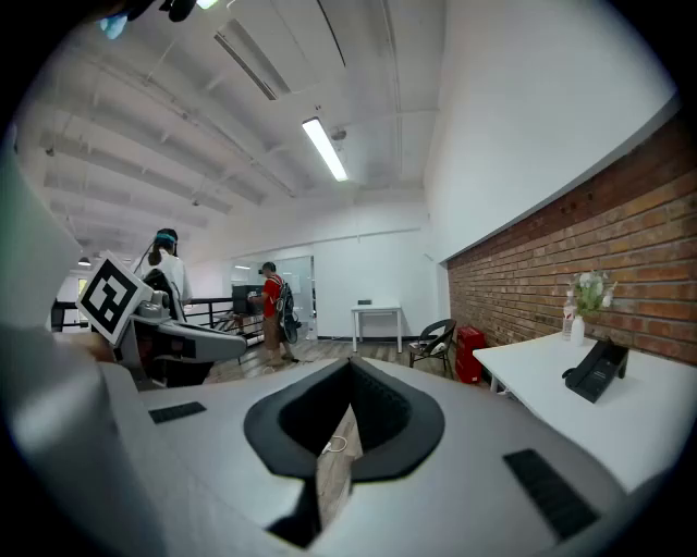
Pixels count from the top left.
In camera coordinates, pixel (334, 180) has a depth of 332.3 cm.
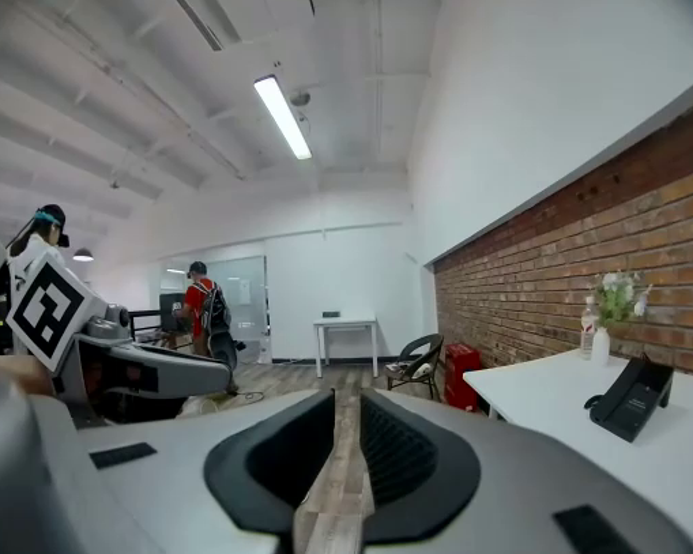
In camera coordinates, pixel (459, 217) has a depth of 158.6 cm.
